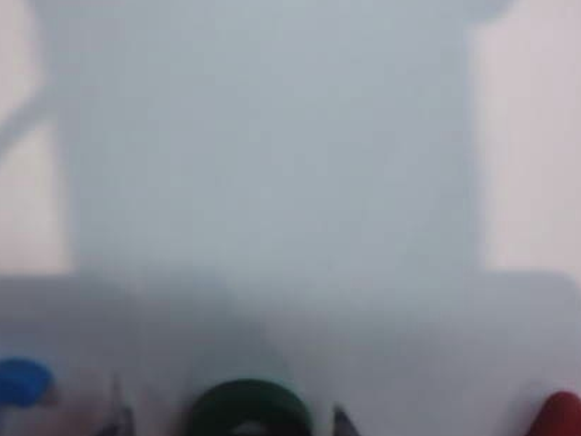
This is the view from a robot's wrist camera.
- Please report the distance between the lens and the spot at pixel column 453, row 37. (Unit: meters) Roughly is fine. Digits only.
= 0.10
- Camera-to-spot at pixel column 7, row 308 range? (Unit: meters) Roughly is fine. Digits only.
= 0.11
- does the spot at pixel column 442, row 56 exceed 0.05 m in distance from the camera
= yes
- Report the depth value at the spot at pixel column 345, row 267. (Unit: meters) Roughly is fine. Digits only.
= 0.11
- distance from the spot at pixel column 350, row 231 to the spot at pixel column 7, row 308? (Unit: meters) Roughly is fine. Digits only.
= 0.06
- How much distance separates the camera from the spot at pixel column 350, row 231? (Unit: meters) Roughly is fine. Digits only.
= 0.11
